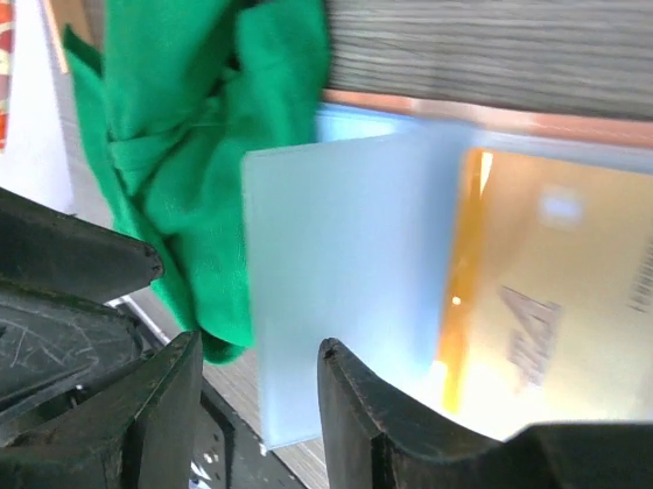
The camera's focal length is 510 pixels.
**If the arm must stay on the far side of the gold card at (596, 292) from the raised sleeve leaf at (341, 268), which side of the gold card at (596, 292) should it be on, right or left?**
right

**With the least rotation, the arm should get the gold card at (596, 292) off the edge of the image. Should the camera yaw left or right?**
left

